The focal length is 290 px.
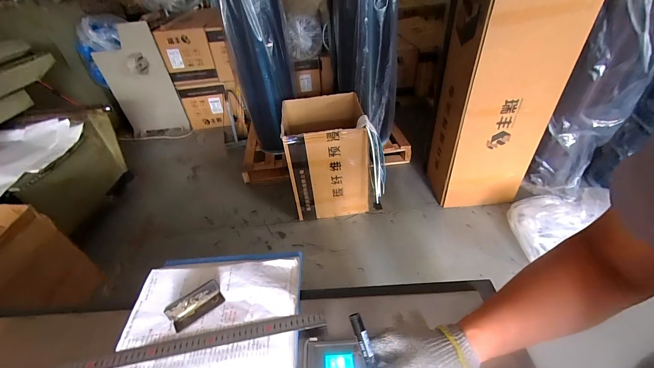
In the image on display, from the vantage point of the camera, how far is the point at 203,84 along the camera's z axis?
2391 millimetres

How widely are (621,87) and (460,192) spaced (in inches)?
34.70

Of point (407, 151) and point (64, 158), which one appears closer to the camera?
point (64, 158)

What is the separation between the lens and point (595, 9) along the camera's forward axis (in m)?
1.351

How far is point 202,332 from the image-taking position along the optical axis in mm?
496

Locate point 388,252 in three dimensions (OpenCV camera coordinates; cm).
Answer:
(30.9, 34.6, 143.7)

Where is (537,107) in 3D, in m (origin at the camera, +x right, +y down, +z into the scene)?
(1.026, -0.373, 1.390)

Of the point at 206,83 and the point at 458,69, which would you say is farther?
the point at 206,83

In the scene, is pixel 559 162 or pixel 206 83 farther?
pixel 206 83

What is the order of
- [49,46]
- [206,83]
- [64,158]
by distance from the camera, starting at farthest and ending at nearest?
[206,83] > [49,46] > [64,158]

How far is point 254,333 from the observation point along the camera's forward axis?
477mm

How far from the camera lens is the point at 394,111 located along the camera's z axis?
6.775 feet

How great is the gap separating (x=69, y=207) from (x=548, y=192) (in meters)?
2.871

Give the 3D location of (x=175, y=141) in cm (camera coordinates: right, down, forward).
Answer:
(-136.2, -38.1, 256.4)

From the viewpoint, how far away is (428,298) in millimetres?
522

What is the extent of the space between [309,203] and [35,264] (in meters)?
1.182

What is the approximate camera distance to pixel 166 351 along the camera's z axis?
1.527 ft

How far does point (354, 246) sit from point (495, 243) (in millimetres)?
681

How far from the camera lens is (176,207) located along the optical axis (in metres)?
1.872

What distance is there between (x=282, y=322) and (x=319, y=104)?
4.683 feet

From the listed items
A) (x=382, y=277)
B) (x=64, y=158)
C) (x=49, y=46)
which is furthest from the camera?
(x=49, y=46)

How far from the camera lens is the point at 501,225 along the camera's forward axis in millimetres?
1485

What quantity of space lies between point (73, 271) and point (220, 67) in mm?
1669
